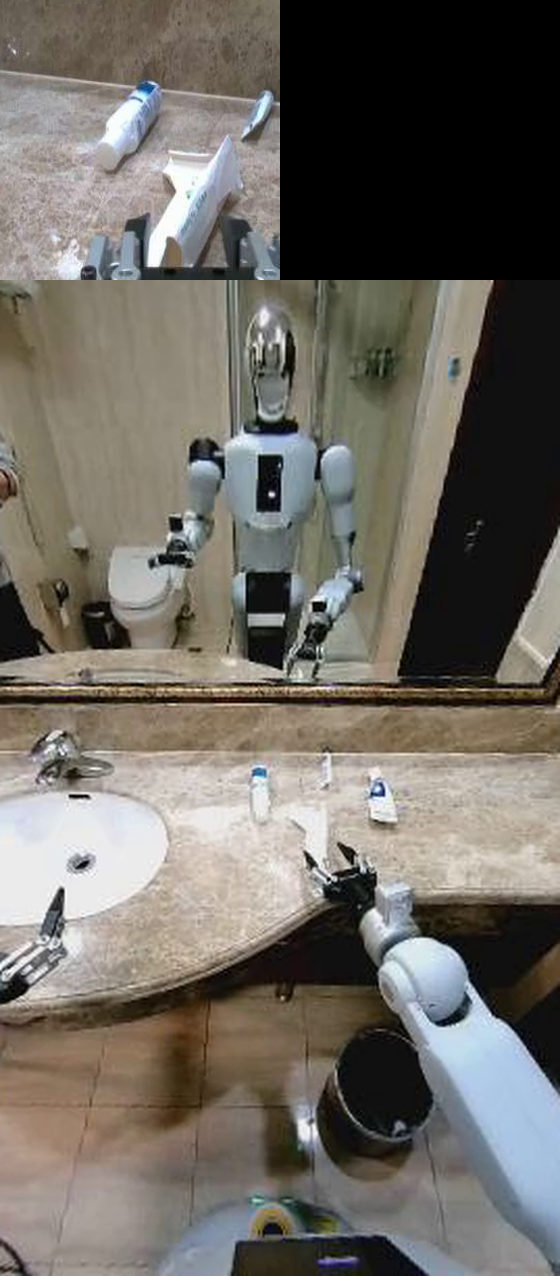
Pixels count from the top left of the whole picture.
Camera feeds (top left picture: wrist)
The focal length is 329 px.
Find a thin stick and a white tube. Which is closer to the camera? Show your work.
Thin stick: at (257, 113), depth: about 41.1 cm
White tube: at (128, 123), depth: about 36.3 cm
Depths: 36.3 < 41.1
Answer: white tube
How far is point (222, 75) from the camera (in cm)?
50.7
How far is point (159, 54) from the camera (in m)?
0.531
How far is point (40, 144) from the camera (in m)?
0.399
